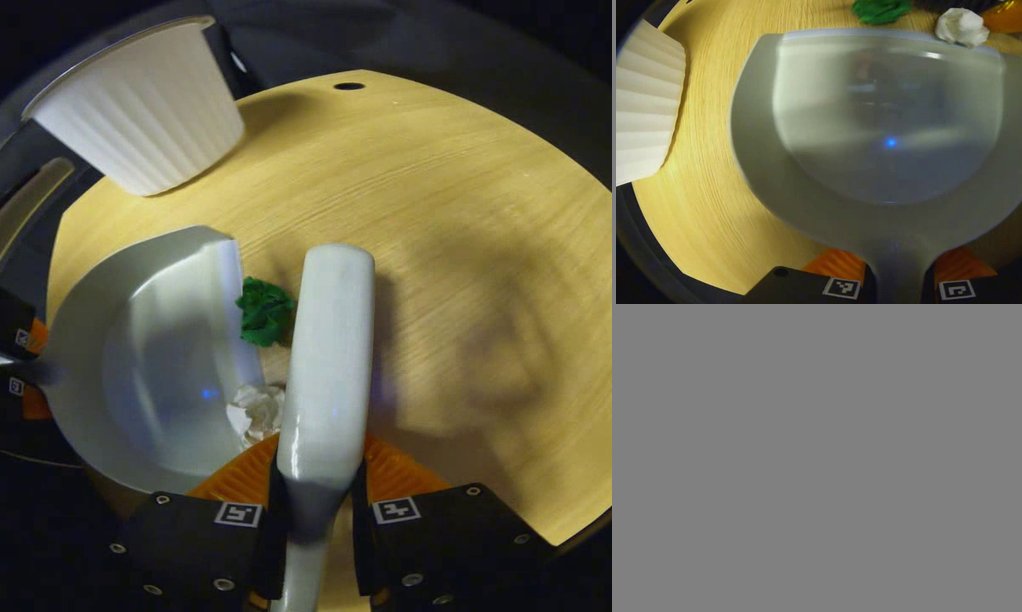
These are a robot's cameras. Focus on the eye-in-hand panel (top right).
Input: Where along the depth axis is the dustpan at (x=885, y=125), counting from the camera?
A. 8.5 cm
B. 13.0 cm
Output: B.
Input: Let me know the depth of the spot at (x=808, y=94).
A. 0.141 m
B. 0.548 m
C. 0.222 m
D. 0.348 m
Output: A.
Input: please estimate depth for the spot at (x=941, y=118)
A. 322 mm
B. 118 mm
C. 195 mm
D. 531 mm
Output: B.
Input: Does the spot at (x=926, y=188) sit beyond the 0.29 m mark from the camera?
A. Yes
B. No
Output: B.
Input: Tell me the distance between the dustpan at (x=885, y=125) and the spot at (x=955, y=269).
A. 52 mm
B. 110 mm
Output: B.
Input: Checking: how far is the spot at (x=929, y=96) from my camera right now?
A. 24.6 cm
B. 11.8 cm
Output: B.
